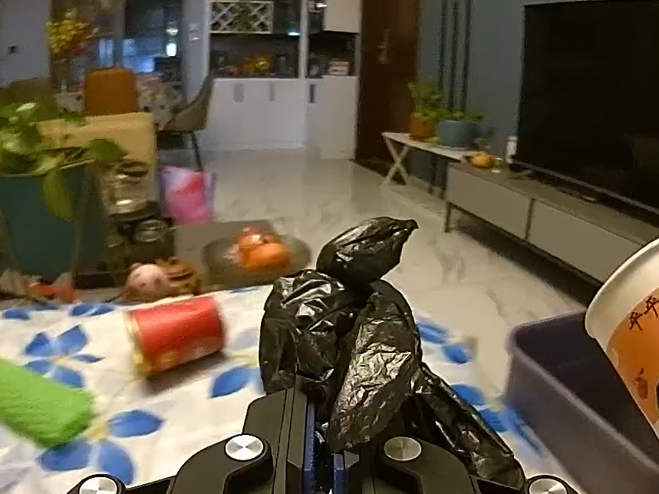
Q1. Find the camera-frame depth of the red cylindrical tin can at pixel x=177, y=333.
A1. Roughly 37.7 cm from the viewpoint.

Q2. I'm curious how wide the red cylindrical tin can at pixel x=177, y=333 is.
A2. roughly 6.0 cm

